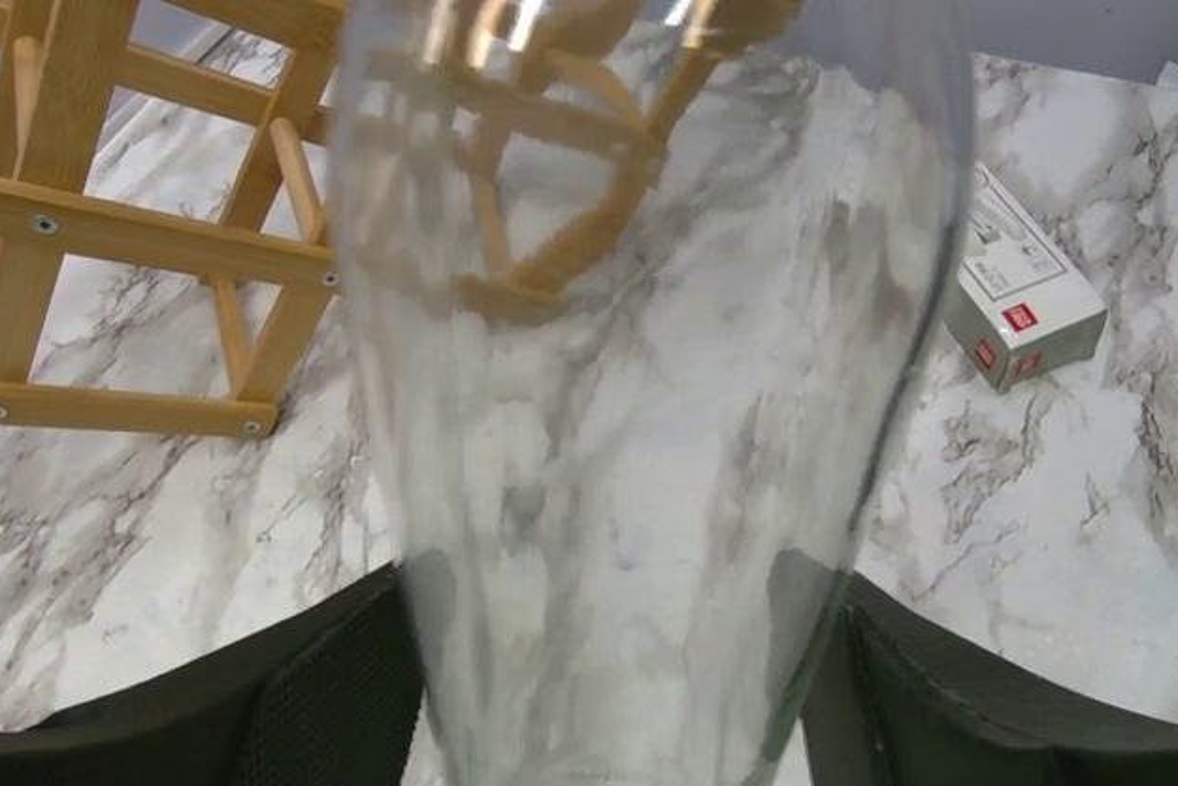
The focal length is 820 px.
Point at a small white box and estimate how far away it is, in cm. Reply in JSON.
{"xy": [1028, 311], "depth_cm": 37.7}
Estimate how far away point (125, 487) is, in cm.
42.3
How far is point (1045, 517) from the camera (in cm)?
36.5
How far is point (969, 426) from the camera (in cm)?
39.0
